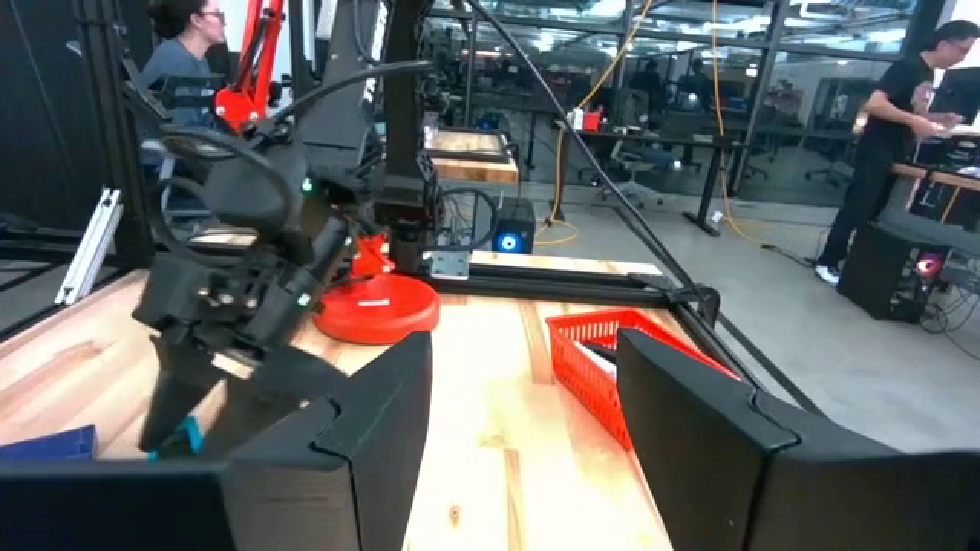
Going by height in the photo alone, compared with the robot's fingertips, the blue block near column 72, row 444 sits lower.
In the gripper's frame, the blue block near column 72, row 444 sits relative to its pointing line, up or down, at 176 millimetres down.
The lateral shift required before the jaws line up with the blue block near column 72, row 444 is 296 millimetres left.
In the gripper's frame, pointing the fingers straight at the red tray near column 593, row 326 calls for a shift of 99 millimetres right and 181 millimetres down.
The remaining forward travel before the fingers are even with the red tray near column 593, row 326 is 372 millimetres.
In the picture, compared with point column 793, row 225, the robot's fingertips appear lower.
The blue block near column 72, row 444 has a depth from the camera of 341 millimetres.
